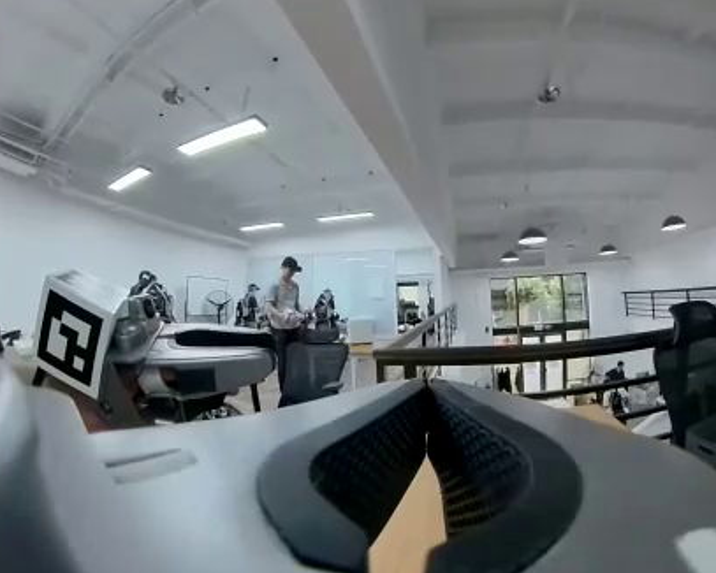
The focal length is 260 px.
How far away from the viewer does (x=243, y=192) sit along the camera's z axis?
6255 millimetres

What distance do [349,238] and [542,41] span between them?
18.022ft

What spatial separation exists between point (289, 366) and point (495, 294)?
6.867m

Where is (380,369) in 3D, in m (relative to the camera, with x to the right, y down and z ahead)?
(0.104, 0.421, 1.329)

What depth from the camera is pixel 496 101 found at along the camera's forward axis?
263.9cm

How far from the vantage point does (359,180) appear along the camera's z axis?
544.6cm

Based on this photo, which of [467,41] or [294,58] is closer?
[467,41]

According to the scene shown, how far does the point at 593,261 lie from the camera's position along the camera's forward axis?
5862mm

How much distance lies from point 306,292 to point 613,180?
7.590m

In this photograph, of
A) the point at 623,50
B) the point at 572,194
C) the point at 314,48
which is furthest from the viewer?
the point at 572,194

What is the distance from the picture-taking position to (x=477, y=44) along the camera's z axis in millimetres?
1700

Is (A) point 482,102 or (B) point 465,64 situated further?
(A) point 482,102

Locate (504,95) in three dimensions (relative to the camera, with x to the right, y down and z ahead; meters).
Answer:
(1.729, -2.451, 2.510)

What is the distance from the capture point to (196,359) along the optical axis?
0.192 metres

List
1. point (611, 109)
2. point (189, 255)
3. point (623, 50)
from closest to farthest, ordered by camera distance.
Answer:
point (623, 50) < point (611, 109) < point (189, 255)

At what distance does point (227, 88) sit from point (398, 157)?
2781mm

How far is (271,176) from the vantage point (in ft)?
17.812

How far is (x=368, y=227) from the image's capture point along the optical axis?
6.406 metres

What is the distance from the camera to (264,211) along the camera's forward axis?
7.197 metres

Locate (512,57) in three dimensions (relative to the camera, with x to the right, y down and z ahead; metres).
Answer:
(1.502, -2.480, 1.894)

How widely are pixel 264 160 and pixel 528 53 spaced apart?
4586mm

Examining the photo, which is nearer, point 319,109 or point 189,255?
point 319,109

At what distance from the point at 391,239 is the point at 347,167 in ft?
6.715
